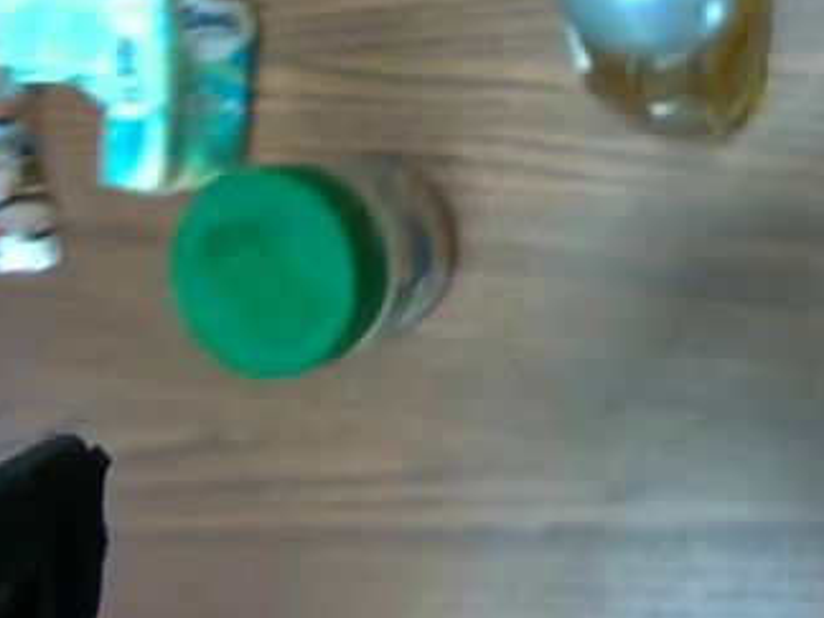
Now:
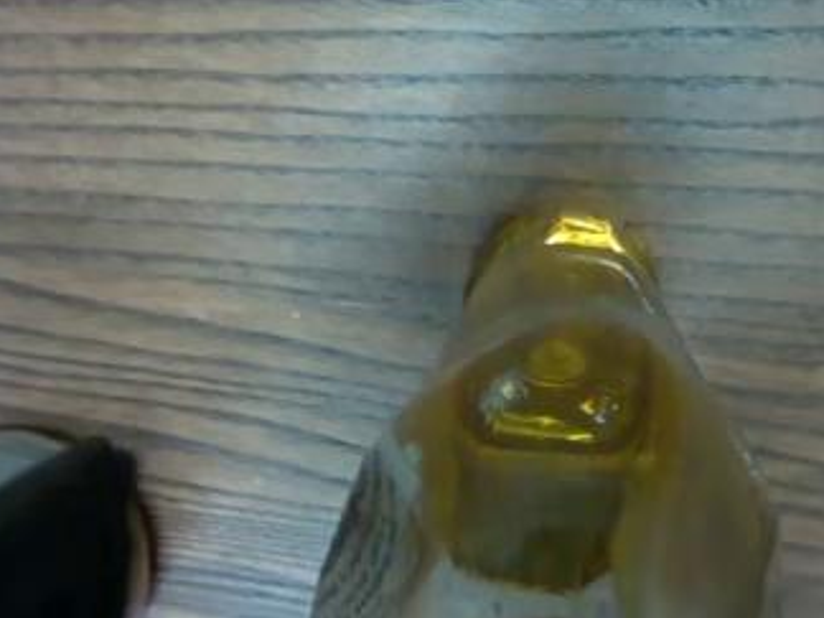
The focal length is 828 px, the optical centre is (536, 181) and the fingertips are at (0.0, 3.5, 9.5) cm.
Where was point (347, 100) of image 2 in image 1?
out of view
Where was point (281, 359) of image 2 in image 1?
[520, 96]
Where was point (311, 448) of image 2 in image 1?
[541, 153]
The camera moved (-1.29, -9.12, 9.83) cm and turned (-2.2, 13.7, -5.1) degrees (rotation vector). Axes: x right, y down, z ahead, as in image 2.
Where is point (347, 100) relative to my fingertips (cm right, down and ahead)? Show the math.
In image 1: out of view, so can't triangulate
Depth ≈ 19.6 cm
Right of the camera = (x - centre x) * depth / focal length = (347 - 536) * 19.6 / 828 = -4.5 cm
Down from the camera = (y - centre y) * depth / focal length = (100 - 181) * 19.6 / 828 = -1.9 cm
Offset = (right, down, depth) - fingertips = (-4.5, -1.9, 19.6) - (0.0, 3.5, 9.5) = (-4.5, -5.4, 10.1) cm
Between the fingers? no
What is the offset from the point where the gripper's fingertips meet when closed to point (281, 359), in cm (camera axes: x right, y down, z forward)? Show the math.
In image 1: (520, 96)
Lens distortion: small
Without the rotation = (520, 96) rotated by (2.2, -13.7, 5.1) degrees = (326, 50)
Shift in y = 50 - 359 = -309 px
Pixels from centre = 50 - 181 = -131 px
Depth = (focal length * move down - pixels from centre * move ahead) / shift = (828 * (-9.12) - (-131) * 9.83) / (-309) = (-7551.36 - (-1287.73)) / (-309) = -6263.63 / (-309) = 20.3 cm
Right of the camera = (x - centre x) * depth / focal length = (281 - 536) * 20.3 / 828 = -6.3 cm
Down from the camera = (y - centre y) * depth / focal length = (359 - 181) * 20.3 / 828 = 4.4 cm
Offset = (right, down, depth) - fingertips = (-6.3, 4.4, 20.3) - (0.0, 3.5, 9.5) = (-6.3, 0.9, 10.8) cm
Between the fingers? no
